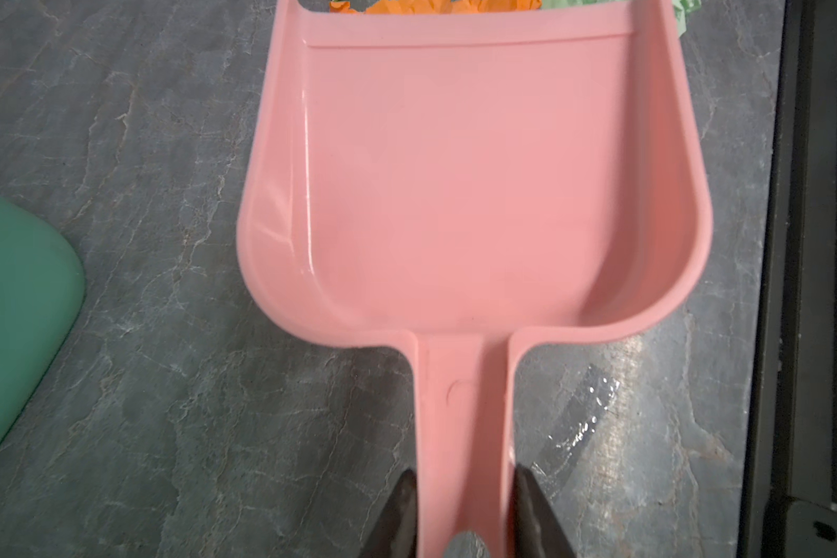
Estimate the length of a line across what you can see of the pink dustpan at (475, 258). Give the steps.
True size ≈ 16.7 cm
Edge pixels: (464, 15), (489, 553)
Apparent size = √((489 - 464)² + (553 - 15)²) = 539 px
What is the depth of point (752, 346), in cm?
20.6
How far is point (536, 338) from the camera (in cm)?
8.9
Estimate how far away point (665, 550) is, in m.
0.173
